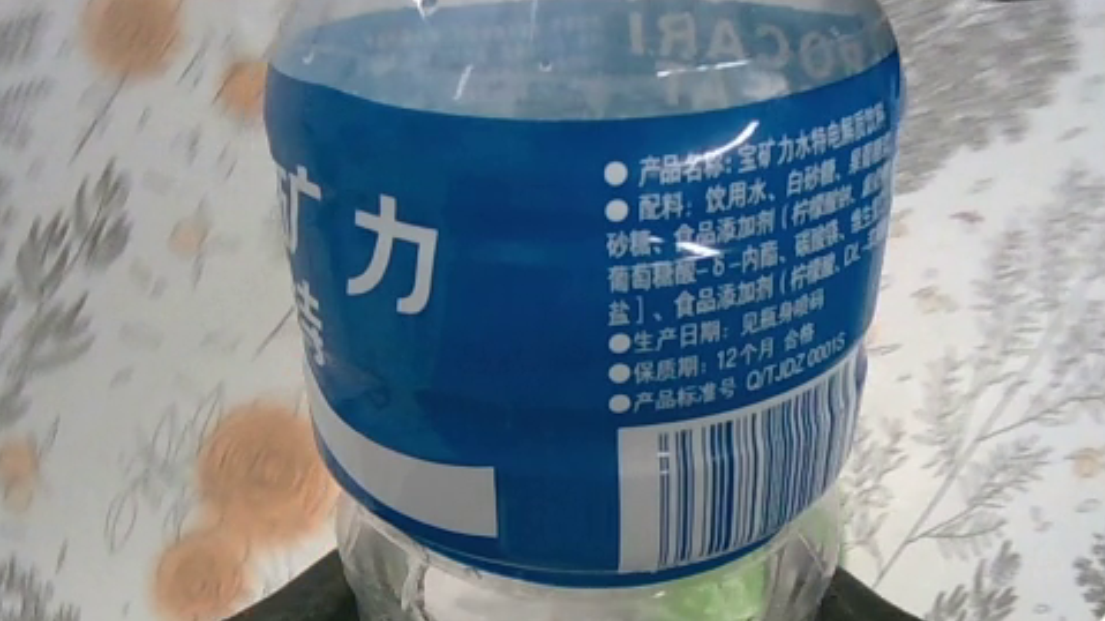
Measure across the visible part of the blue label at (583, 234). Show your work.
True size ≈ 5.1 cm
Edges: (583, 1), (583, 582)
Size in pixels = 582 − 1 = 581 px
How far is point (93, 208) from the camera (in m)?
0.278
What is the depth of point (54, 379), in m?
0.282
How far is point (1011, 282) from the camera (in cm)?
30.8
